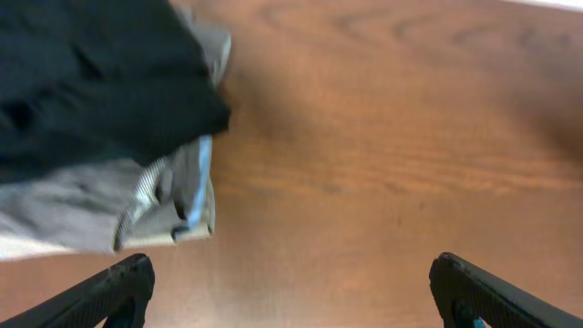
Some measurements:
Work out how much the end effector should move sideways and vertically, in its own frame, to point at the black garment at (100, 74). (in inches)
Left: 5.1 in, up: 1.6 in.

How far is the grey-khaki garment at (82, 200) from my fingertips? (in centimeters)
About 21.2 cm.

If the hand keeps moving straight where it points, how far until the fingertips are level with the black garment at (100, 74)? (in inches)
About 5.2 in.

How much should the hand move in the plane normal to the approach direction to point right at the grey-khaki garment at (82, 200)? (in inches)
Left: 6.5 in, down: 2.1 in.

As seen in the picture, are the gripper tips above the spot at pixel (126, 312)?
Yes.

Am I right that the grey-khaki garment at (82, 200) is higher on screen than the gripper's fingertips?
Yes.

